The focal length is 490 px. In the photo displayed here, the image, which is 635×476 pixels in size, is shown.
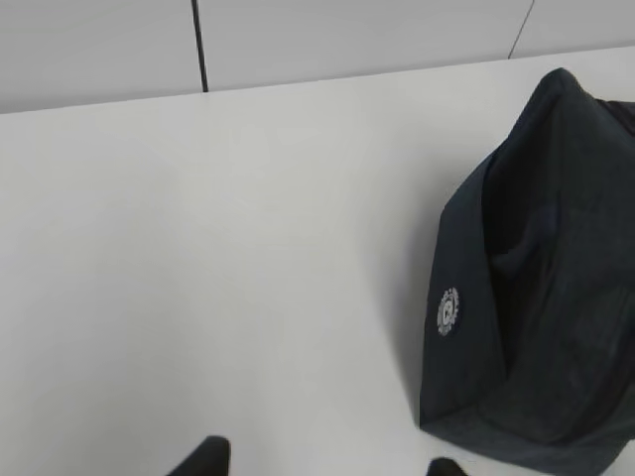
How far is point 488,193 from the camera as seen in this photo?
34.9 cm

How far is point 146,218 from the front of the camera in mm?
458

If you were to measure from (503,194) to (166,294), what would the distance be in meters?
0.28

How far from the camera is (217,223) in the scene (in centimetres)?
45.8

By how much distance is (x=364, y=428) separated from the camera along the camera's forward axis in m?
0.36

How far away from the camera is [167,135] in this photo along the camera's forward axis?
1.710ft

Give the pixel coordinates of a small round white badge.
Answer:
(447, 309)

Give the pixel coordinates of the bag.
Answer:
(537,287)

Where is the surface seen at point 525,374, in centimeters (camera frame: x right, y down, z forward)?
(10.8, 7.9, 25.7)

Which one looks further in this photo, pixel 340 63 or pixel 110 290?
pixel 340 63

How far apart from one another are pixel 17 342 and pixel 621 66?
0.75m

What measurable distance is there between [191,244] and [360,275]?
0.510 ft

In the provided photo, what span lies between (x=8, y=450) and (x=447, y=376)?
30.8 centimetres

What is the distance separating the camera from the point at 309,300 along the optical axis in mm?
418

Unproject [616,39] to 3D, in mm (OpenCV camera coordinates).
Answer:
(426, -261, 701)

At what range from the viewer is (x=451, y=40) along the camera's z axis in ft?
2.07

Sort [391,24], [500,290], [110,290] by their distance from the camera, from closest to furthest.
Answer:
1. [500,290]
2. [110,290]
3. [391,24]

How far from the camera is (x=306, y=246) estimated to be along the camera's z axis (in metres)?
0.45
